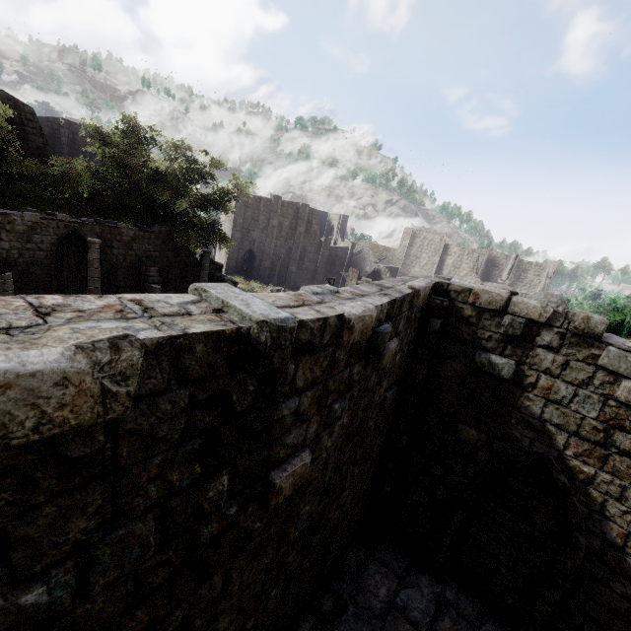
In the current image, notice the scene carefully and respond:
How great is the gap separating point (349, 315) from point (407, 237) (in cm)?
4812

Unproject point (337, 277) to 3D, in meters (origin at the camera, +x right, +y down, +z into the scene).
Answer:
(3.72, -6.37, 52.91)

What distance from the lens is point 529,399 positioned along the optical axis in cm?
606

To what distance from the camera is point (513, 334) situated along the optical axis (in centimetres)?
599

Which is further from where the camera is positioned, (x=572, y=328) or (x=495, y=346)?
(x=495, y=346)

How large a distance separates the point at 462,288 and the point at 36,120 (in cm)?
3336

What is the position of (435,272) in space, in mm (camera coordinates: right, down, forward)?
(17620, -6308, 46406)

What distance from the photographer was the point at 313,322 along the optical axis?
259 centimetres

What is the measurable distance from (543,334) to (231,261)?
42.0 m

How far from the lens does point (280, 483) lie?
3.01 m

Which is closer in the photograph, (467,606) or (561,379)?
(561,379)

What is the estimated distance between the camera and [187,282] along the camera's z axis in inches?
966

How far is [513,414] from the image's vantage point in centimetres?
625

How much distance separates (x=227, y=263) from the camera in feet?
144

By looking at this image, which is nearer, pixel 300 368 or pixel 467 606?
pixel 300 368

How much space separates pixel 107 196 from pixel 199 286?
81.8 feet

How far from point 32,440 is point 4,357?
13.0 inches

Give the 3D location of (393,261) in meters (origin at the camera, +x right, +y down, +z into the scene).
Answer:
(12.25, -8.40, 49.31)

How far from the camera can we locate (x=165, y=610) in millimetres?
2377

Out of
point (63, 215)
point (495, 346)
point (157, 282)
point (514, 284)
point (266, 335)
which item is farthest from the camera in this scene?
point (514, 284)

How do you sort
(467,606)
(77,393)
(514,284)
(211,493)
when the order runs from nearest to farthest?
(77,393) → (211,493) → (467,606) → (514,284)

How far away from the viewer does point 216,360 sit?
1.84 metres

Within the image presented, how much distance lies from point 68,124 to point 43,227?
78.0 feet
